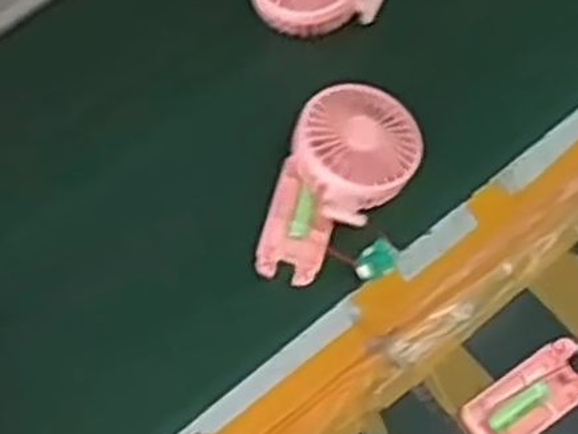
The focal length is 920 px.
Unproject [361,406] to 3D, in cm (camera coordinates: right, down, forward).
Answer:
(5.2, 13.7, 65.5)

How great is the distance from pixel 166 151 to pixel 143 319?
154 mm

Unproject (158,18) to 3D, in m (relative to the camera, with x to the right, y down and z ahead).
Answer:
(-0.116, -0.177, 0.848)

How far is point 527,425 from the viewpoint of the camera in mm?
619

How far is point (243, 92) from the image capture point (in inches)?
33.31

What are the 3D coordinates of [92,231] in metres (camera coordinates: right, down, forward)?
(-0.175, 0.014, 0.843)

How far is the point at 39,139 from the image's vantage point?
84.1 cm

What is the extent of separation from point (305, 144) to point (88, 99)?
0.901ft

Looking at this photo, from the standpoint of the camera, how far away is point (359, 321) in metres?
0.658

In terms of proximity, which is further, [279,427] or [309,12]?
[309,12]

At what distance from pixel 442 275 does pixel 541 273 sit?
0.264 feet

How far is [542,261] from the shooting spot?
680 millimetres

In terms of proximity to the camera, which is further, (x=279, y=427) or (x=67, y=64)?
(x=67, y=64)

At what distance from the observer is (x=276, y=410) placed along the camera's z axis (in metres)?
0.642

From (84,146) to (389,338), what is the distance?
1.152 ft

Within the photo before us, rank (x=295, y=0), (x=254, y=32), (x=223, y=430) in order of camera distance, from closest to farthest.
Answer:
(x=223, y=430), (x=295, y=0), (x=254, y=32)

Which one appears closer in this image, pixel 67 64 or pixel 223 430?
pixel 223 430

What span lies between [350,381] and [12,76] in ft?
1.364

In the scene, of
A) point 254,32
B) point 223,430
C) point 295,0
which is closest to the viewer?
point 223,430

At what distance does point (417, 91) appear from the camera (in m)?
0.833

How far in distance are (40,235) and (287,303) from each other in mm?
226

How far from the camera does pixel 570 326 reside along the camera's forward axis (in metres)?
0.660

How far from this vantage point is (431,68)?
829mm
